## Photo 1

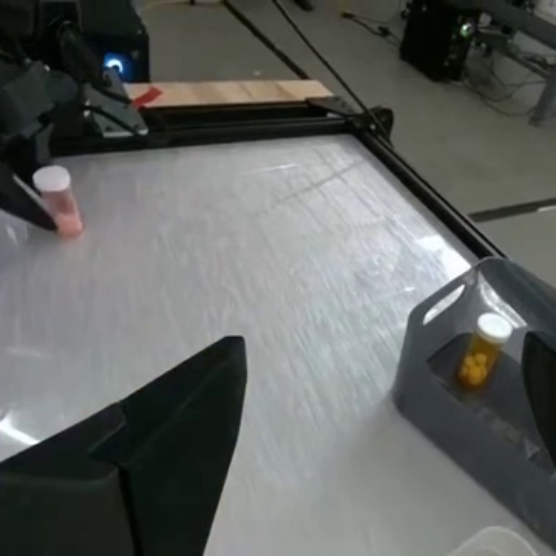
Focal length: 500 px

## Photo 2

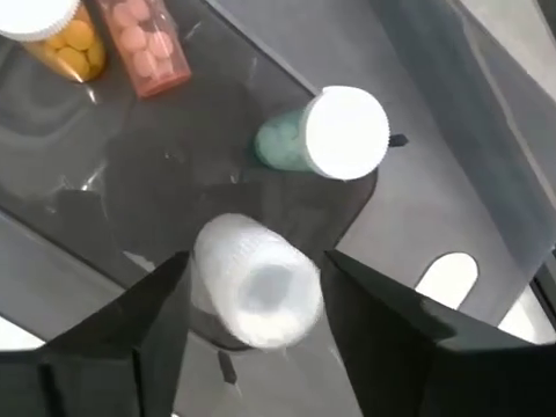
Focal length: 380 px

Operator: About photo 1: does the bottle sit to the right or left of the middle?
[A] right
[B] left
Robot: B
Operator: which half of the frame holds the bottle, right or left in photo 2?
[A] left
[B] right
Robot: A
